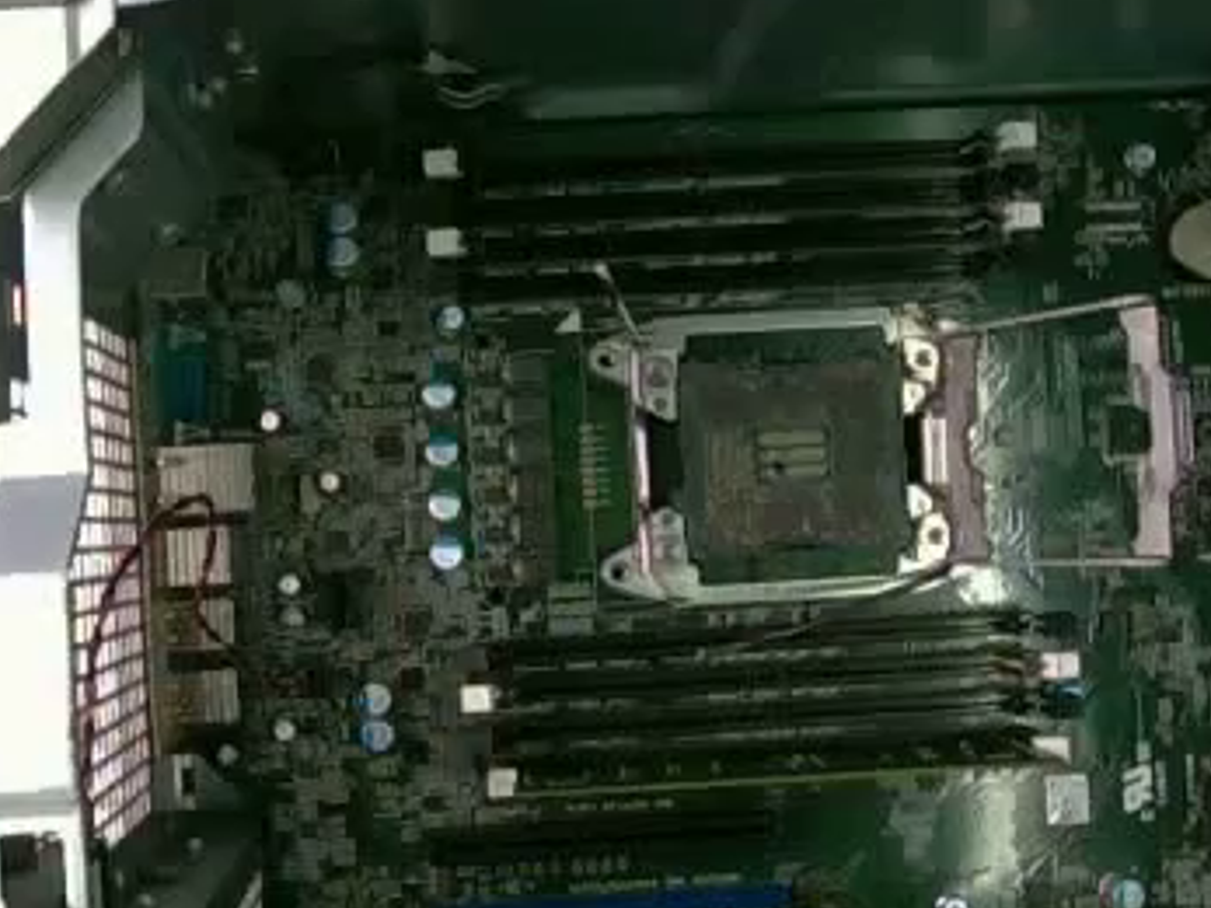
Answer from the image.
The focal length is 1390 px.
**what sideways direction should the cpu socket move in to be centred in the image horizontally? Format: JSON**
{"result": "left"}

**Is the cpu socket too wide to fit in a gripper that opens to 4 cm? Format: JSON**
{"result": true}

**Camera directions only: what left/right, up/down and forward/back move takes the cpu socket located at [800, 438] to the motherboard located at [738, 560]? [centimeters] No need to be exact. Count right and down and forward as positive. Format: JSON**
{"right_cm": -2, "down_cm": 3, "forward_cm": 0}

